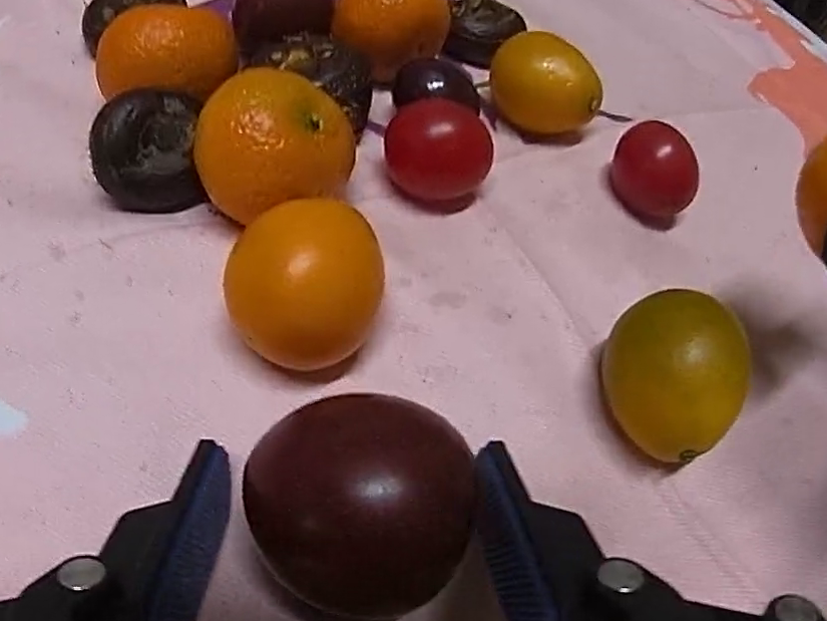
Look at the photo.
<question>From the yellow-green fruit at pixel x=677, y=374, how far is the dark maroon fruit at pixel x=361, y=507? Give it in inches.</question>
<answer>Straight line: 3.1 in.</answer>
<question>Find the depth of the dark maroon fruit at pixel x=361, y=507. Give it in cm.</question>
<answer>I'd estimate 9.1 cm.</answer>
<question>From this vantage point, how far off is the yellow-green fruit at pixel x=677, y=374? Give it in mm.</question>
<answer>Looks like 122 mm.</answer>
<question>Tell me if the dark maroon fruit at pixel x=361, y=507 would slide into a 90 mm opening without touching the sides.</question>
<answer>yes</answer>
